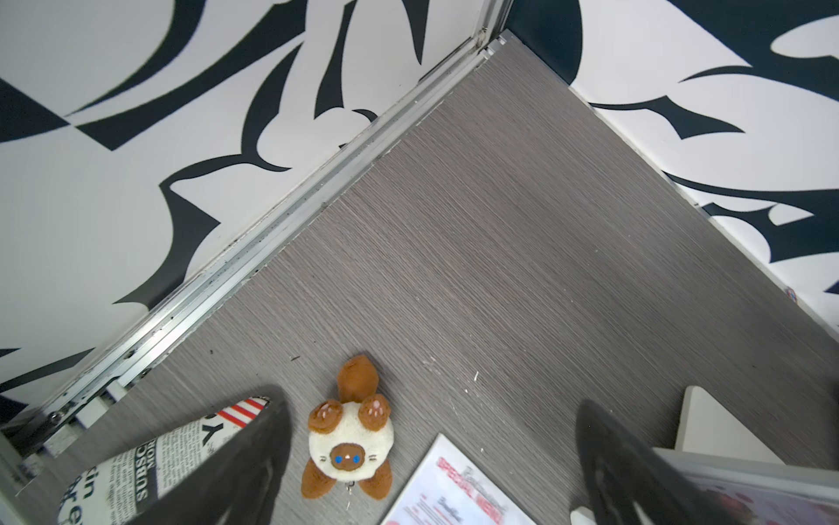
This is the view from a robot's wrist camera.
tool tip to the plush toy located at (351, 429) along axis: 102 millimeters
wrist-cam end effector alignment to the white dim sum menu located at (450, 495): Right by 22 millimeters, down by 241 millimeters
EE vertical move in image to aim at the plush toy located at (351, 429): Down
the plush toy located at (351, 429) horizontal offset from tool tip: Left by 67 millimeters
